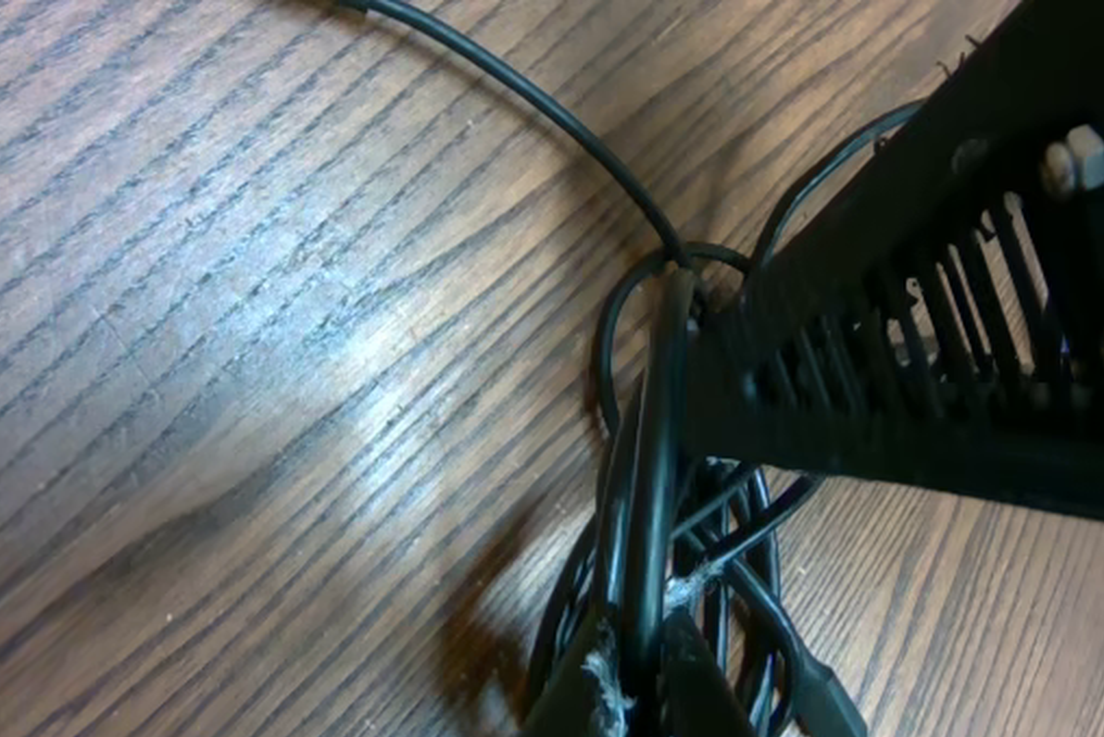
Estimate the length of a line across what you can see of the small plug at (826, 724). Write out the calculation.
Physical span: about 1.5 cm
Edge pixels: (809, 736), (854, 706)
Apparent span = sqrt((854 - 809)^2 + (736 - 706)^2) = 54 px
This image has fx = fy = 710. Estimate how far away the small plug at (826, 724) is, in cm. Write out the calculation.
Depth = focal length * physical span / apparent span = 710 * 1.5 / 54 = 19.7 cm
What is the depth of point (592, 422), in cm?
17.3
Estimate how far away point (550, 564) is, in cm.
16.5
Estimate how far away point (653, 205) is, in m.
0.182
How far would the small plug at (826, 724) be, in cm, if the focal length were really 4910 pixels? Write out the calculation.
Depth = focal length * physical span / apparent span = 4910 * 1.5 / 54 = 136.4 cm
